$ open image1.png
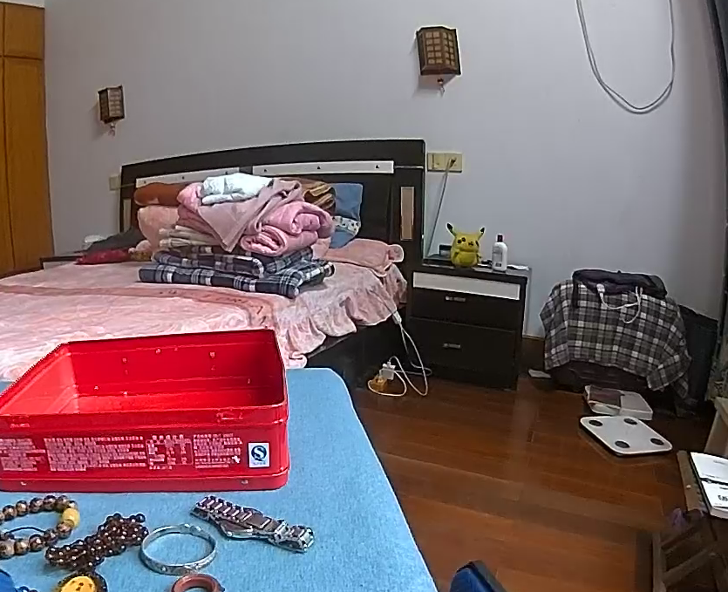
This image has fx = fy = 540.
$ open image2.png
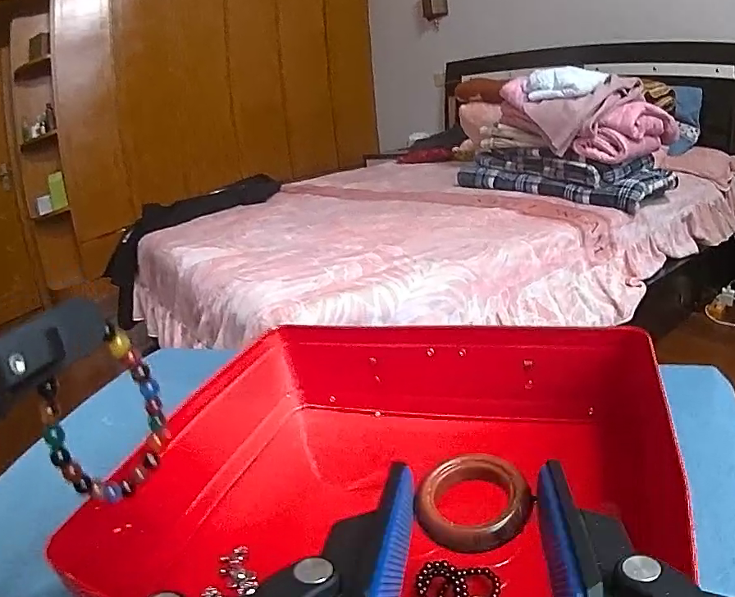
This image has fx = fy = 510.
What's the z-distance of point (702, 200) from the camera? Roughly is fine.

roughly 1.4 meters

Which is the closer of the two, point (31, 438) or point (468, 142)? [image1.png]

point (31, 438)

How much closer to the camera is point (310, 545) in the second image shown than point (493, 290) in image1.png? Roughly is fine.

1.9 meters

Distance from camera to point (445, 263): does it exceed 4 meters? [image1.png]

no

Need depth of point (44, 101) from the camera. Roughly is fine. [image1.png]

roughly 3.4 meters

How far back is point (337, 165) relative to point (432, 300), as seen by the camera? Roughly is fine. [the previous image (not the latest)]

roughly 0.4 meters

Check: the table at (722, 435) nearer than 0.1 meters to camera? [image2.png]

no

